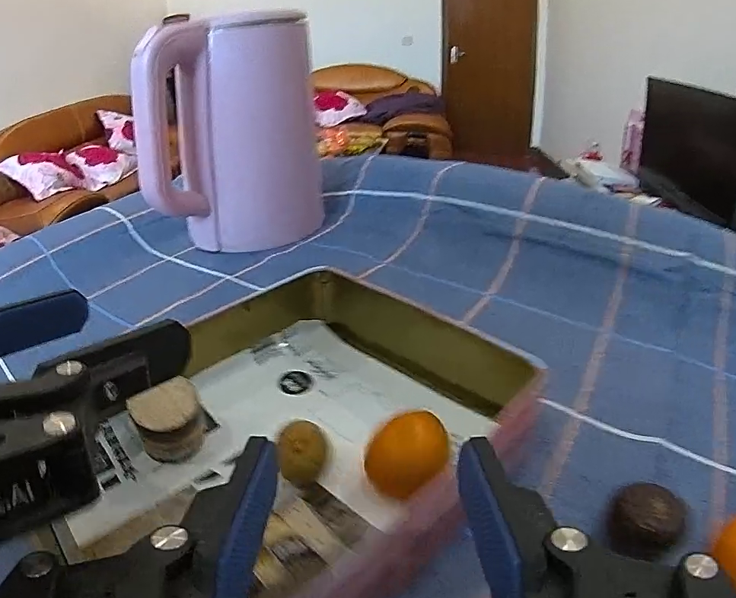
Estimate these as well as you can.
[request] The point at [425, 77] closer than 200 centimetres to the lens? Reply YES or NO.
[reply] NO
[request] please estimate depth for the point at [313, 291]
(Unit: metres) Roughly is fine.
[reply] 0.28 metres
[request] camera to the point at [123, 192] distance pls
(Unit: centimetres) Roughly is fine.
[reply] 205 centimetres
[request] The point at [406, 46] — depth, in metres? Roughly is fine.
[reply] 3.72 metres
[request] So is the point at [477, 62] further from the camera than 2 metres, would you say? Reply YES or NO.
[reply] YES
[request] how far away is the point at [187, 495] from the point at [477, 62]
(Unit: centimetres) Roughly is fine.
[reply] 433 centimetres
